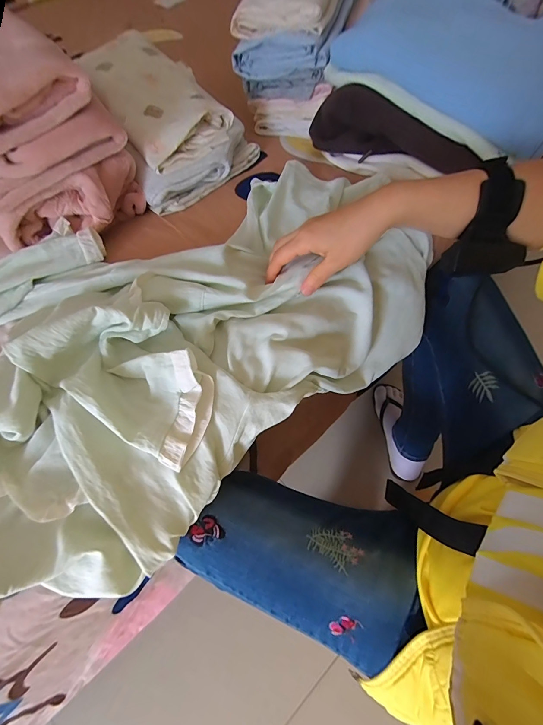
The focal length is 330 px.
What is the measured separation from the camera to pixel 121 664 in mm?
614

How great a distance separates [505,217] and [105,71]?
581mm

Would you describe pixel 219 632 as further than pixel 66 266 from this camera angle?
Yes

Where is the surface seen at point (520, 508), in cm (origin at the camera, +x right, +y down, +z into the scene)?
(17.8, 10.4, 23.5)

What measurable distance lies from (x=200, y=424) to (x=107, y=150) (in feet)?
1.22

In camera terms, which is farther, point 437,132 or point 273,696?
point 273,696

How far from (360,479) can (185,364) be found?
63.2 centimetres

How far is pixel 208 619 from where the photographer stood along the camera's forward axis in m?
0.69

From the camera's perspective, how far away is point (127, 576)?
31.4cm

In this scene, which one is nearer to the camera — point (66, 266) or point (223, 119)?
point (66, 266)

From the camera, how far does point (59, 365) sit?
34.4 cm

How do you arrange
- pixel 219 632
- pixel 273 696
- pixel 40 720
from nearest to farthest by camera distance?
pixel 40 720 → pixel 273 696 → pixel 219 632

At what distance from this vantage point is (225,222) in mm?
492

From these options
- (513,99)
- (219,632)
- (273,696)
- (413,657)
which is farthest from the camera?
(219,632)

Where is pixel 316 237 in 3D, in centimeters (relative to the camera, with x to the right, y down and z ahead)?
(4.8, -13.3, 35.1)

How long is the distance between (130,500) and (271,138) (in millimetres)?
636

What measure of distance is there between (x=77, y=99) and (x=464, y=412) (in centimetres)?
64.5

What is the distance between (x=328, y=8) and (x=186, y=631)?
3.610 ft

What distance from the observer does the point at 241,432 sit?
364 mm

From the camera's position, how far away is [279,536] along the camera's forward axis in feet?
1.22

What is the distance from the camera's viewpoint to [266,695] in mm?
618

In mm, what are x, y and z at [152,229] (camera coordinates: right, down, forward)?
(-177, -198, 489)

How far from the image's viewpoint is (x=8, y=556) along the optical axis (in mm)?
286
